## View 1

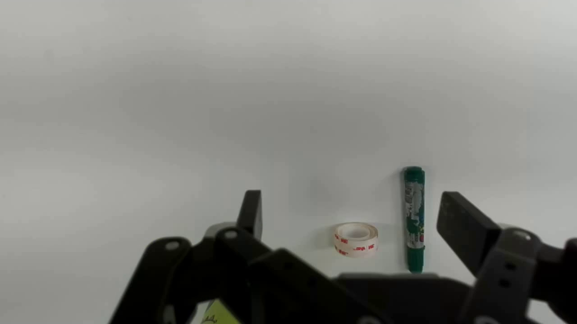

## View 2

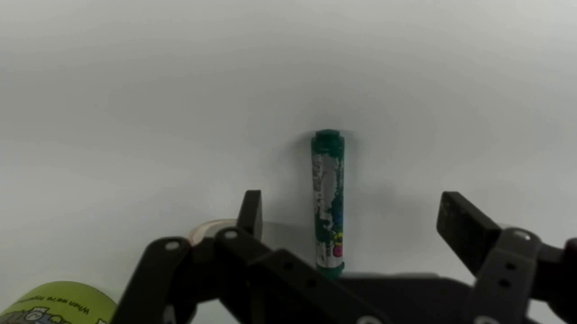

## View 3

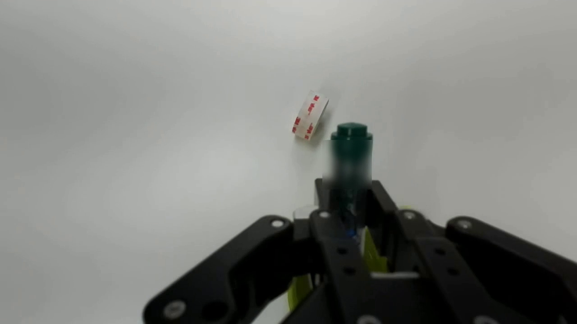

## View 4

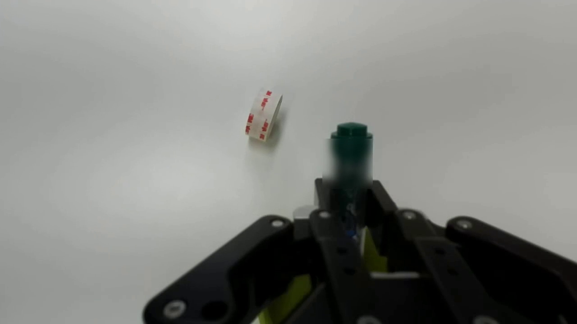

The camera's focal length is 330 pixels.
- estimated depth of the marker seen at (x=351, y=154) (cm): 15.4
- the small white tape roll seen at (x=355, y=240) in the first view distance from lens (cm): 31.9
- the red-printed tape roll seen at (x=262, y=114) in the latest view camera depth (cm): 26.6
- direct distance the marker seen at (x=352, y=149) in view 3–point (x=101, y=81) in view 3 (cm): 29.0
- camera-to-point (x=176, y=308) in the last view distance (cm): 8.2
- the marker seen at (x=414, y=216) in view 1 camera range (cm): 33.5
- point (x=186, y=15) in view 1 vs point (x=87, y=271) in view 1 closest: point (x=186, y=15) in view 1
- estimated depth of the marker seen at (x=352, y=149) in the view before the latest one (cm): 15.4
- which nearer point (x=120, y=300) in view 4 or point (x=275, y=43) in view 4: point (x=120, y=300) in view 4
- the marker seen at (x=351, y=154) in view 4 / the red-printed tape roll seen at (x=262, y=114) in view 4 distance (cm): 12.8
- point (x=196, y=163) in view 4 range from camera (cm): 28.6
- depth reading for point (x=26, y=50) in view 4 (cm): 29.1
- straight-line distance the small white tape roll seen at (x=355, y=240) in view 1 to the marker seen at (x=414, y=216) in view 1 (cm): 6.8
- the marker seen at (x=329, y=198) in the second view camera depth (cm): 19.7
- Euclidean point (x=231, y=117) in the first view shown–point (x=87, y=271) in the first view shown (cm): 24.5
